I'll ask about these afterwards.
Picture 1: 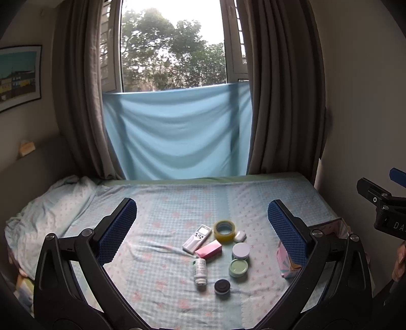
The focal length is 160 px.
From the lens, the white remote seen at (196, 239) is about 614 mm away.
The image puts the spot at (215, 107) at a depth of 1110 mm.
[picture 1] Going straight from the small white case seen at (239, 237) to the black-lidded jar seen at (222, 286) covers 255 mm.
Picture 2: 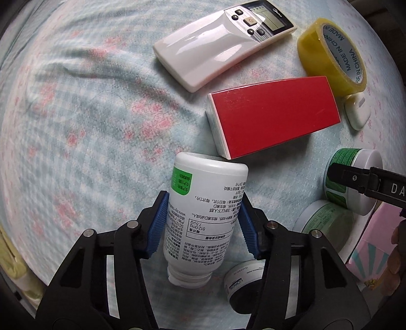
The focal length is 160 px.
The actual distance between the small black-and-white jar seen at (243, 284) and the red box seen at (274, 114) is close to 145 mm.
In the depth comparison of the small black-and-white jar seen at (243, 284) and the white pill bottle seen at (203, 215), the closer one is the white pill bottle.
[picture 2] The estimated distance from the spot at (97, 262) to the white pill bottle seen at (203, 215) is 64 mm.
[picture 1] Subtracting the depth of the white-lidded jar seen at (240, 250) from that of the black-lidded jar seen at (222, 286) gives -125 mm.
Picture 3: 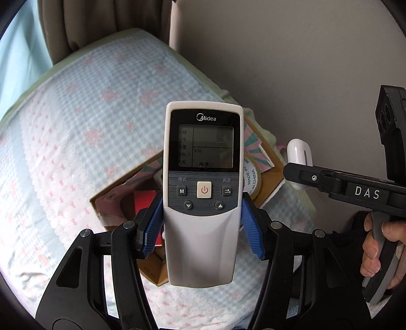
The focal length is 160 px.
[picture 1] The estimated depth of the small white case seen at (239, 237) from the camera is 602 mm.
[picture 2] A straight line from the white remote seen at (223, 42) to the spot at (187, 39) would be 30 mm long.
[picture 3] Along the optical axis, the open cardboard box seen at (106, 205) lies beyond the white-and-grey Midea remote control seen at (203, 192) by 116 mm.
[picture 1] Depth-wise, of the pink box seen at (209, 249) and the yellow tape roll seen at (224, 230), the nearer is the pink box.
